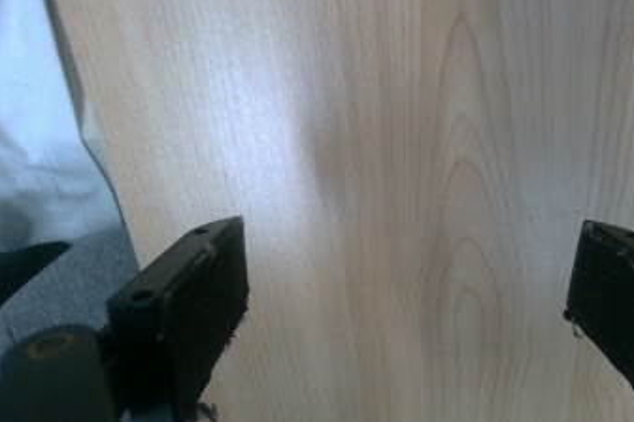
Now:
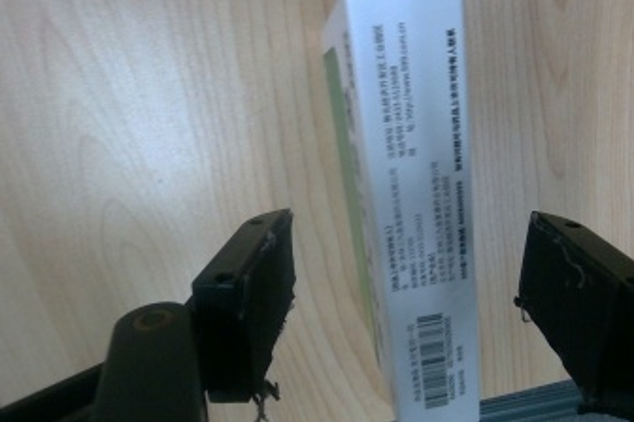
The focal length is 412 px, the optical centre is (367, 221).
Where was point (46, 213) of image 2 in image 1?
[387, 248]
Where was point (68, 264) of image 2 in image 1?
[394, 308]
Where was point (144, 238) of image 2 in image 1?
[487, 285]
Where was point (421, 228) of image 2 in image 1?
moved
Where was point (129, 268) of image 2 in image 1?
[459, 318]
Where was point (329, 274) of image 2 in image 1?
out of view
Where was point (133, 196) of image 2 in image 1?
[491, 236]
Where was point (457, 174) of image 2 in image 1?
moved
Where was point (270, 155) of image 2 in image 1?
out of view
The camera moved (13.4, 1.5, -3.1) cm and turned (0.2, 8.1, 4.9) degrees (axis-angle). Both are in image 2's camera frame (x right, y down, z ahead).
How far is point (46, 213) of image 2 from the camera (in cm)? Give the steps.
Same point in image 1: (387, 248)
Lens distortion: small
Corrected for the turn = (387, 248) rotated by (-0.2, -8.1, -4.9) degrees = (331, 250)
Parallax in x = 331 - 46 = 285 px
Pixels from centre = 331 - 367 = -36 px
Depth = (focal length · move right - pixels from centre · move ahead) / parallax = (412 · 13.4 - (-36) · (-3.1)) / 285 = (5520.8 - 111.6) / 285 = 5409.2 / 285 = 19.0 cm
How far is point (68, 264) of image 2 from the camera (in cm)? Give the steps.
Same point in image 1: (394, 308)
Lens distortion: small
Corrected for the turn = (394, 308) rotated by (-0.2, -8.1, -4.9) degrees = (343, 309)
Parallax in x = 343 - 68 = 275 px
Pixels from centre = 343 - 367 = -24 px
Depth = (focal length · move right - pixels from centre · move ahead) / parallax = (412 · 13.4 - (-24) · (-3.1)) / 275 = (5520.8 - 74.4) / 275 = 5446.4 / 275 = 19.8 cm
